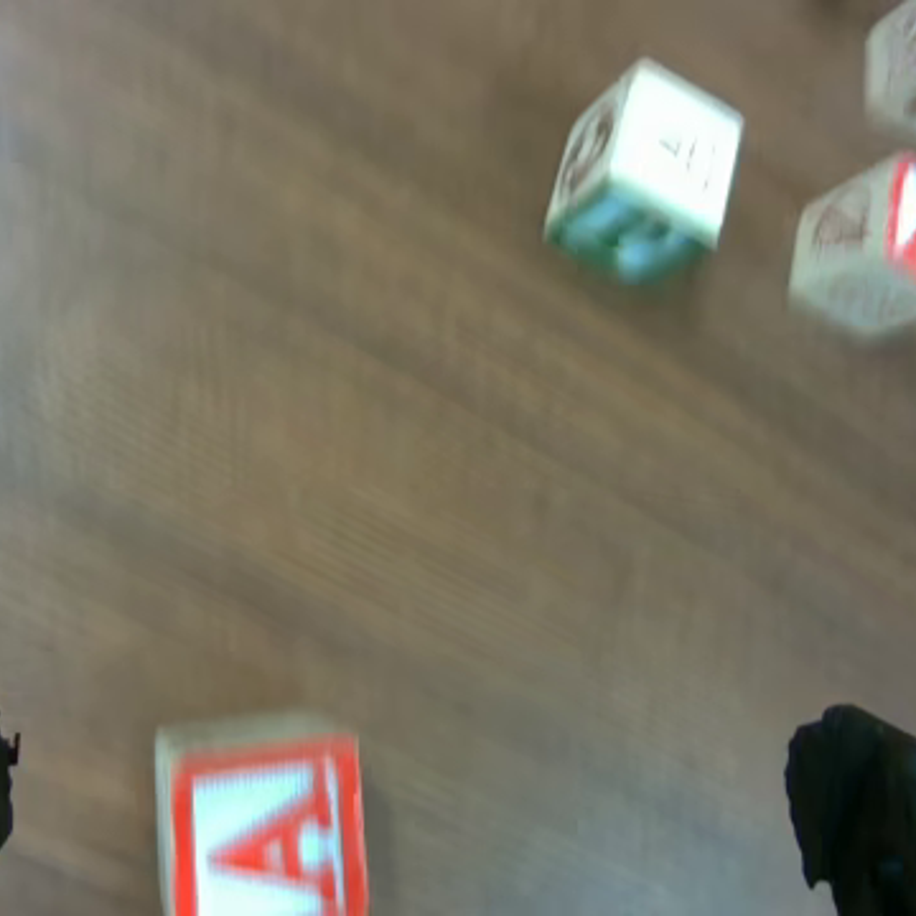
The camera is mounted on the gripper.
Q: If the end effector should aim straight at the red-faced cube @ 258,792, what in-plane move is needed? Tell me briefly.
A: Slide 2.4 cm to the left and 3.0 cm down.
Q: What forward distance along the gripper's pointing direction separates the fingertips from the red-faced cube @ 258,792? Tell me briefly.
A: Around 2.1 cm to go.
